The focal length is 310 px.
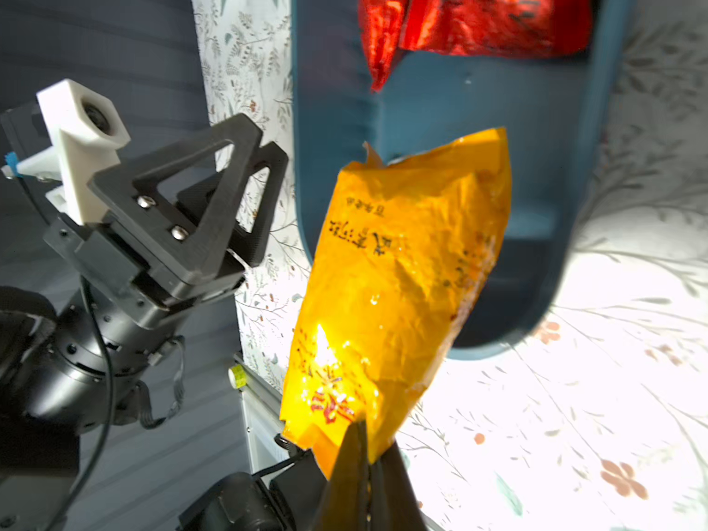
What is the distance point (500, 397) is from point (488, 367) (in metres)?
0.02

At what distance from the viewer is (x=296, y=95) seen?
187mm

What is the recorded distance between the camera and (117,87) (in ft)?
1.50

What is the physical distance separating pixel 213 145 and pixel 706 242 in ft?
0.71

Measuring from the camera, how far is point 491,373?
195 mm

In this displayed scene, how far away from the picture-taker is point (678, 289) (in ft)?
0.40

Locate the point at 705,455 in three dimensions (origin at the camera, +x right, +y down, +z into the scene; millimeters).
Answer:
(150, 76, 124)

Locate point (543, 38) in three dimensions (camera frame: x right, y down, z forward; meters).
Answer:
(0.079, -0.088, 0.123)

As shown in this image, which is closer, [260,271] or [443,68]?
[443,68]

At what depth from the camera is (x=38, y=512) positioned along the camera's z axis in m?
0.18

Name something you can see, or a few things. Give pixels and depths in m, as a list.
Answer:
- yellow tea bag (402,279): 0.079 m

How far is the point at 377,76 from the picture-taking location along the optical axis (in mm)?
181

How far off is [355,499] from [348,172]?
0.08m

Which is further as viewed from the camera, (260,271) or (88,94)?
(260,271)

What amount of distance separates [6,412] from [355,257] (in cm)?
22.3

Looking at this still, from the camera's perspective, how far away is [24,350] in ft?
0.59

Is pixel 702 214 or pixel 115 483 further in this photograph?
pixel 115 483

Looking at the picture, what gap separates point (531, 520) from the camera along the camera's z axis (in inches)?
7.47
